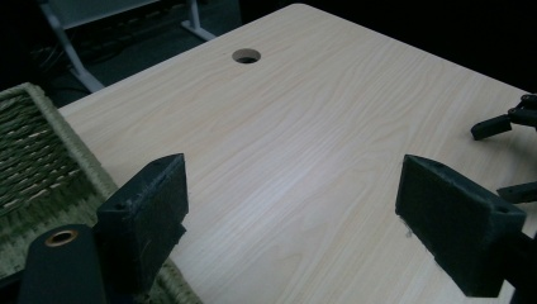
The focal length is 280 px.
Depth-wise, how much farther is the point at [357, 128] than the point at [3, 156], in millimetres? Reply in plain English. The gap is 134 mm.
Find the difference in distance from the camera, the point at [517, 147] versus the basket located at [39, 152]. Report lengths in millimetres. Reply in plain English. Looks like 106 mm.
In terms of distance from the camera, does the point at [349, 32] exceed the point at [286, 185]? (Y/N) Y.
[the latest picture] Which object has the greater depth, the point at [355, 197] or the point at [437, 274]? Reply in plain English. Probably the point at [355, 197].
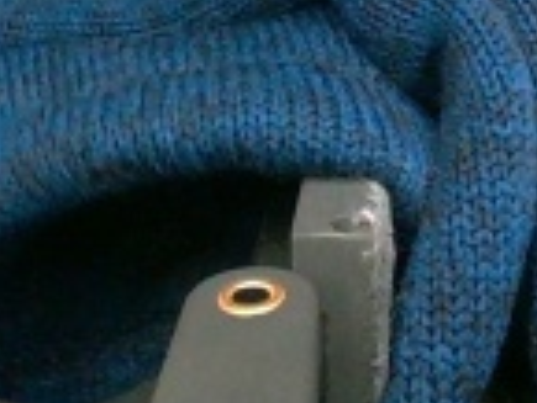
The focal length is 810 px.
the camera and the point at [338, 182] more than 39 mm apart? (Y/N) Y.
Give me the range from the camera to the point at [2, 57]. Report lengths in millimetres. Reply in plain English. The camera is 102 mm from the point at [2, 57].
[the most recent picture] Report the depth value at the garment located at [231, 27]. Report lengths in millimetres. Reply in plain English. It's about 101 mm away.
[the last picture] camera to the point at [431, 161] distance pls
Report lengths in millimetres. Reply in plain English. About 90 mm.
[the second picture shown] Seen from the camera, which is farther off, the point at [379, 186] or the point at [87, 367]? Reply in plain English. The point at [87, 367] sits farther back.
